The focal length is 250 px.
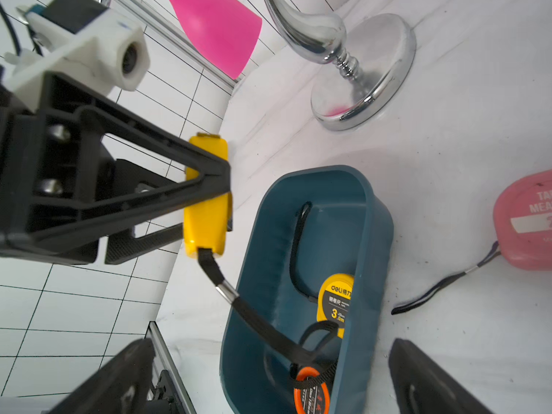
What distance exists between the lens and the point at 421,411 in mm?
80

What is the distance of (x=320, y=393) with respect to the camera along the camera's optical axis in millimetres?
212

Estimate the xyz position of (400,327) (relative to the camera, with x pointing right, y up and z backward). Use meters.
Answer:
(0.108, -0.098, -0.215)

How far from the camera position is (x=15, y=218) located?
87 mm

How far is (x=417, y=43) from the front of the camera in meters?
0.307

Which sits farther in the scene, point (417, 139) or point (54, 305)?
point (54, 305)

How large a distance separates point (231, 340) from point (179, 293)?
377mm

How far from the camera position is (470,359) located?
0.176 meters

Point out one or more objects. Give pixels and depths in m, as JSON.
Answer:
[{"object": "teal storage box", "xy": [263, 259], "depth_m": 0.320}, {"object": "orange tape measure", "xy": [309, 400], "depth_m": 0.217}, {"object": "yellow tape measure", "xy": [207, 217], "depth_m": 0.129}]

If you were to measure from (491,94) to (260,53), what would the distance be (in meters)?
0.586

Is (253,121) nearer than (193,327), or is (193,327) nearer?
(193,327)

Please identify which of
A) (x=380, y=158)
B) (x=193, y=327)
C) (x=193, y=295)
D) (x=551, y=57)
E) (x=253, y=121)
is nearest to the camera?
(x=551, y=57)

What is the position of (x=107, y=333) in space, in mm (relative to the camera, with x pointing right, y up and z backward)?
(-445, -312, -638)

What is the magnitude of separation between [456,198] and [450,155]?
41mm

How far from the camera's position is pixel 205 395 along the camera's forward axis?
0.401 meters

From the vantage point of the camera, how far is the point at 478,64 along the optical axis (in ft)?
0.796

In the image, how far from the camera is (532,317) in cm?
16.1

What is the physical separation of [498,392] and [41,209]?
10.58 inches
